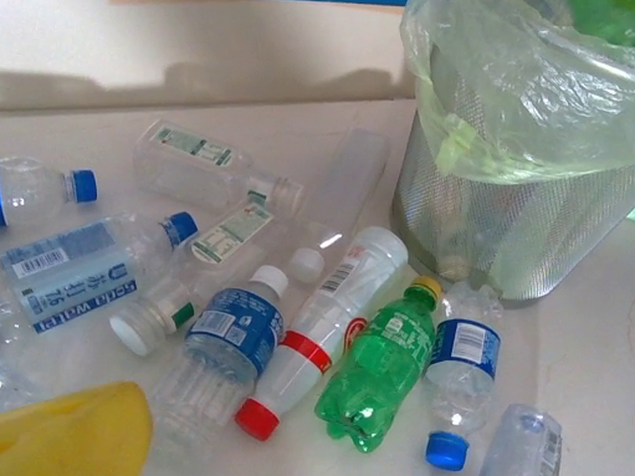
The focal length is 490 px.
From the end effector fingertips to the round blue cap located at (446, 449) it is 30 cm.
